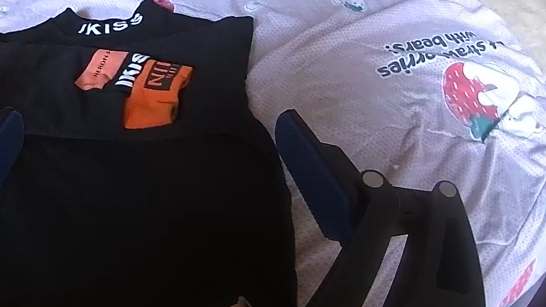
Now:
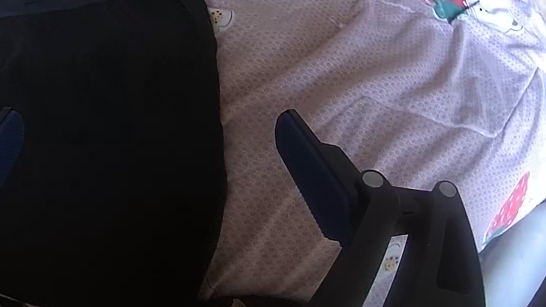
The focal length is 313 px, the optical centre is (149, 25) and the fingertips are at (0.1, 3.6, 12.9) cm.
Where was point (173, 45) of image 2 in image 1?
[250, 198]
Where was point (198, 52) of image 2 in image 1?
[274, 206]
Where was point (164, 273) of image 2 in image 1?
out of view
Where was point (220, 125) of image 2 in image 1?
[294, 272]
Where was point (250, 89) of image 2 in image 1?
[321, 240]
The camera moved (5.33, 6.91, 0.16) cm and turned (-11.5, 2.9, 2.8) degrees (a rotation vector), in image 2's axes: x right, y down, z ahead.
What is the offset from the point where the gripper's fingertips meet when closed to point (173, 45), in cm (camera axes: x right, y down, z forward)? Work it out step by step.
In image 1: (250, 198)
Lens distortion: too large to triangulate
Depth by eye ≈ 22.2 cm
Right of the camera = (x - centre x) · depth / focal length = (173 - 149) · 22.2 / 313 = 1.7 cm
Down from the camera = (y - centre y) · depth / focal length = (45 - 25) · 22.2 / 313 = 1.4 cm
From the fingertips = (right, down, depth) - fingertips = (1.7, 1.4, 22.2) - (0.1, 3.6, 12.9) = (1.6, -2.2, 9.3) cm
Is that point where the fingertips would close? no
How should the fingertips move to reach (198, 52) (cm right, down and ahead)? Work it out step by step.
In image 1: (274, 206)
Lens distortion: too large to triangulate
Depth by eye ≈ 21.0 cm
Right of the camera = (x - centre x) · depth / focal length = (198 - 149) · 21.0 / 313 = 3.3 cm
Down from the camera = (y - centre y) · depth / focal length = (52 - 25) · 21.0 / 313 = 1.8 cm
From the fingertips = (right, down, depth) - fingertips = (3.3, 1.8, 21.0) - (0.1, 3.6, 12.9) = (3.2, -1.8, 8.1) cm
Is that point where the fingertips would close? no
